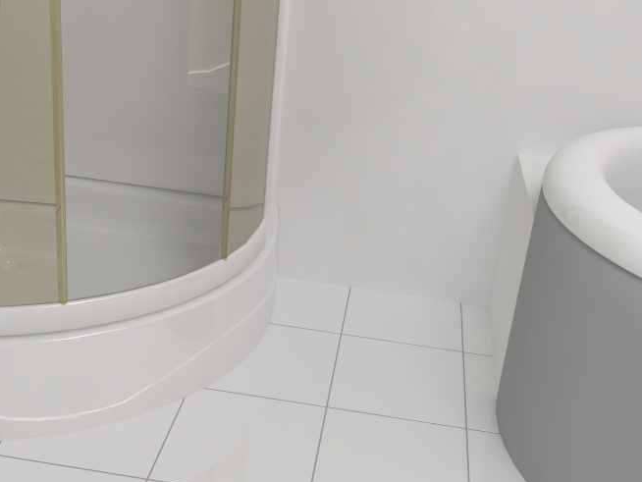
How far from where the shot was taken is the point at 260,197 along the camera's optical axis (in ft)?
7.25

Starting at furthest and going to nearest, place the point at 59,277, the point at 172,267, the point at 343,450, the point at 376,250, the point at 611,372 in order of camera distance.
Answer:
the point at 376,250 → the point at 172,267 → the point at 343,450 → the point at 59,277 → the point at 611,372

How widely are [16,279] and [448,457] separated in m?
1.01

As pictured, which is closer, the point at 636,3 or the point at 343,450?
the point at 343,450

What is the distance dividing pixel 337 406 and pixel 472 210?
731mm

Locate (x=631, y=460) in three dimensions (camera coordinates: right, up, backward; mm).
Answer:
(584, -413, -1652)

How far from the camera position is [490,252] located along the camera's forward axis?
253 cm

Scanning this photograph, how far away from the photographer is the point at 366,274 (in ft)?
8.55

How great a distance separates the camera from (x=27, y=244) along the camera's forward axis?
1734 mm

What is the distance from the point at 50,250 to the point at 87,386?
0.33 m

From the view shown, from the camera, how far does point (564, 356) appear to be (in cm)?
175

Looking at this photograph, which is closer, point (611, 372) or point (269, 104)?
point (611, 372)

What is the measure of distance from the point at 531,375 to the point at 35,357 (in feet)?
3.42

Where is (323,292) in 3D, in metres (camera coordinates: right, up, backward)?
(0.01, -0.15, -2.59)

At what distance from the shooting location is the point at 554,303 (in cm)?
177

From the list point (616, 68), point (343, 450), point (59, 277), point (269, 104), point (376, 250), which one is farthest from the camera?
point (376, 250)

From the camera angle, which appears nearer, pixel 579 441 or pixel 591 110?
pixel 579 441

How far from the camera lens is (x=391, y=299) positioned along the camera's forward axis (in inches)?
102

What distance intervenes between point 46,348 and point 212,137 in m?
0.87

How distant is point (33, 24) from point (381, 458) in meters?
1.15

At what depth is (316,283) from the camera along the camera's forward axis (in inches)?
104

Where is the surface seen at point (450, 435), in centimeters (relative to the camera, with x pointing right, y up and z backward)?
(30, -45, -204)

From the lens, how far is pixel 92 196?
2.54 m
